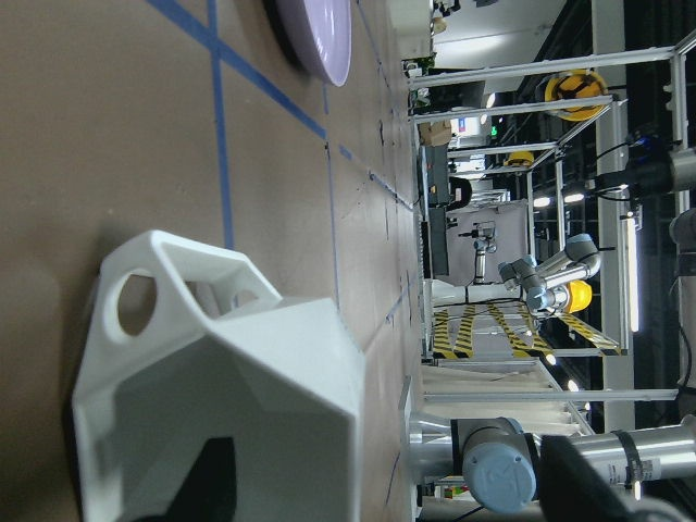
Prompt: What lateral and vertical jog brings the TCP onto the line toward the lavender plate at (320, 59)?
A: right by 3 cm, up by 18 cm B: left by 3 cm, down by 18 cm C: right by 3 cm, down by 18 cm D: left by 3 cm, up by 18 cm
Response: D

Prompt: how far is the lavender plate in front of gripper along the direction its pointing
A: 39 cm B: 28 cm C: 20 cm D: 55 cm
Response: C

